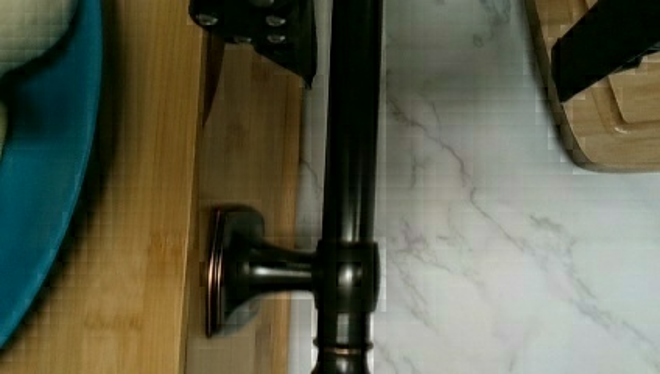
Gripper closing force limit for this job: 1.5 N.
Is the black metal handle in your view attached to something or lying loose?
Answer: The handle is attached to the wooden piece by a flared mount.
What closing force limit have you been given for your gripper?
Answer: The closing force limit is 1.5 N.
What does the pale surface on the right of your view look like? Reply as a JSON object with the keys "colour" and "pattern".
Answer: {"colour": "white", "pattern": "marble-like veins"}
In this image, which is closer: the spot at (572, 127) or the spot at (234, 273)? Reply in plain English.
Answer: The spot at (234, 273) is in front.
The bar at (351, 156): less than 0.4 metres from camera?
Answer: yes
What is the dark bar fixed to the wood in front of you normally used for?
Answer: It is normally used as a handle to grip and pull.
